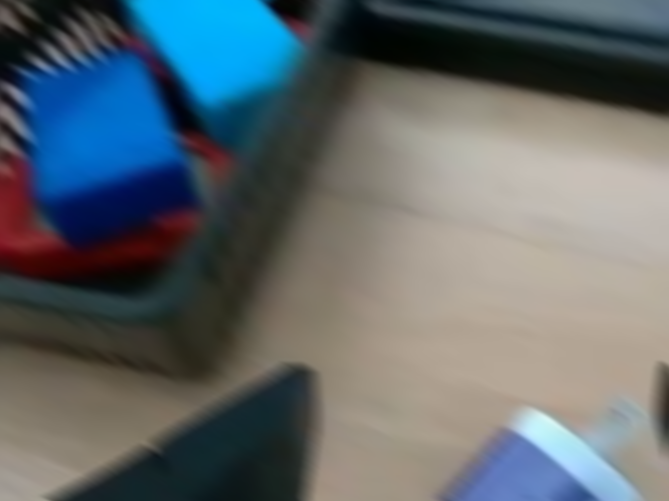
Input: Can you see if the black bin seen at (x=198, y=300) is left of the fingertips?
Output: yes
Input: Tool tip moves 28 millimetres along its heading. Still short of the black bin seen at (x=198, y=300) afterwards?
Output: no
